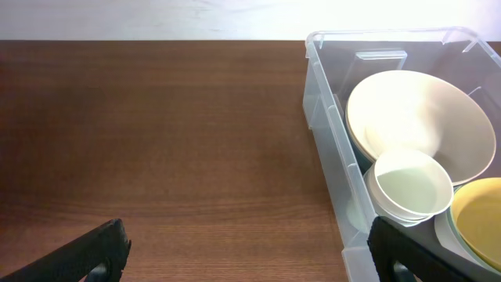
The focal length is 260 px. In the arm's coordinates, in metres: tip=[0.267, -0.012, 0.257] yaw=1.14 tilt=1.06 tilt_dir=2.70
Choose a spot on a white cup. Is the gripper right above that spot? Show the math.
White cup: at (408, 180)
Where the gripper would land: below the image
Offset right in the image ≈ 0.175 m
Offset up in the image ≈ 0.097 m
Image right, in the arm's axes = (cos(yaw), sin(yaw)) = (cos(1.14), sin(1.14)) = (0.418, 0.909)
Image up, in the arm's axes = (-sin(yaw), cos(yaw)) = (-0.909, 0.418)
Move = offset right × image right + offset up × image up = 0.175 × (0.418, 0.909) + 0.097 × (-0.909, 0.418) = (-0.015, 0.200) m
New position = tip + move = (0.267, -0.012) + (-0.015, 0.200) = (0.252, 0.188) m
Distance to move = √((-0.015)² + 0.200²) = 0.201 m
Lined up (within 0.02 m)? 0.201 ≥ 0.02, so no
